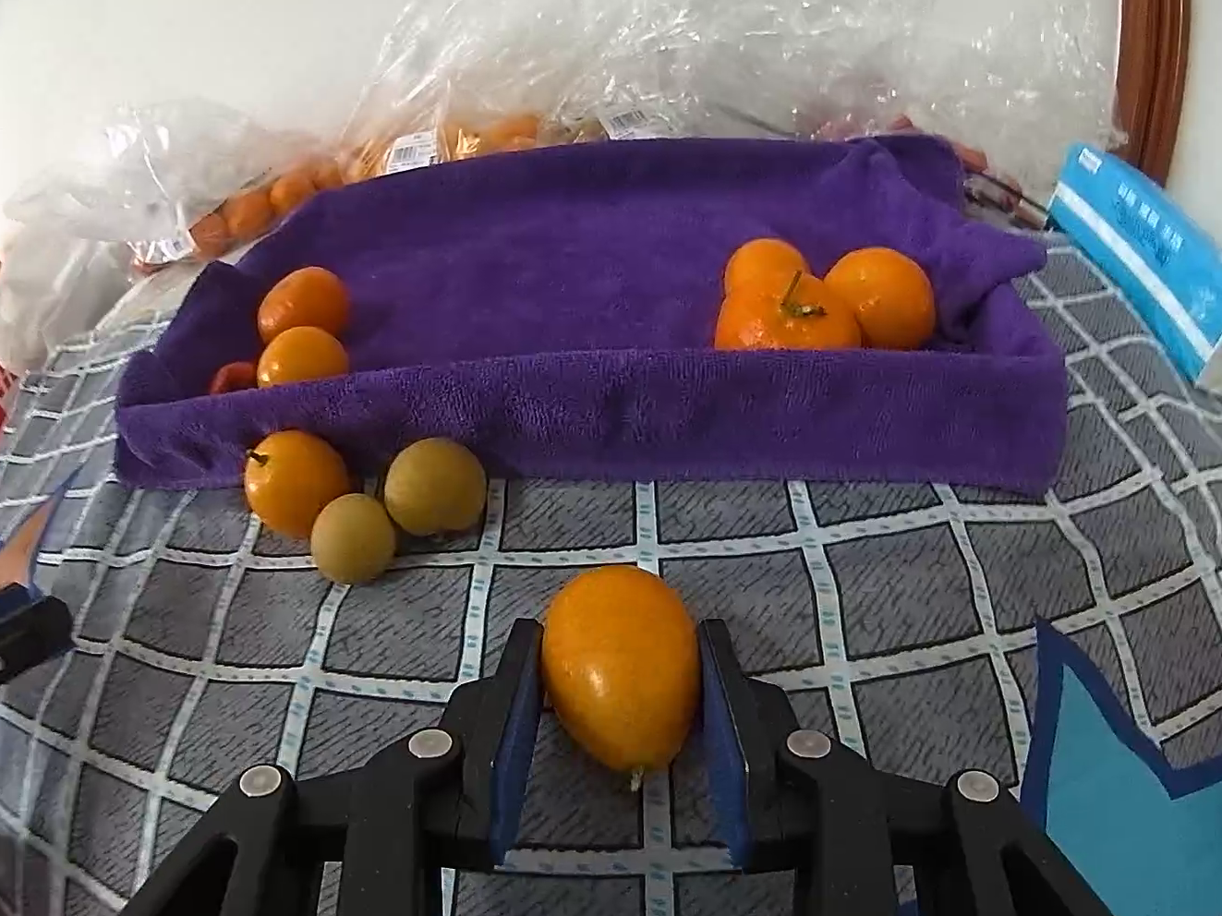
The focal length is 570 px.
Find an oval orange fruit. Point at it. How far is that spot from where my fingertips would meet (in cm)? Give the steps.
Where the fingertips would meet: pixel (625, 651), depth ≈ 12.9 cm
Oval orange fruit: pixel (621, 666), depth ≈ 9.3 cm
Forward = object depth - fingertip depth = 9.3 - 12.9 = -3.6 cm
Right of the fingertips ≈ -0.1 cm
Down from the fingertips ≈ -0.7 cm
Straight-line distance = √(forward² + right² + down²) = √((-3.6)² + (-0.1)² + (-0.7)²) = 3.7 cm
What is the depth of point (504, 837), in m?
0.067
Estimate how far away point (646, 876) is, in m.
0.089
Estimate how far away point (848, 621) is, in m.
0.123
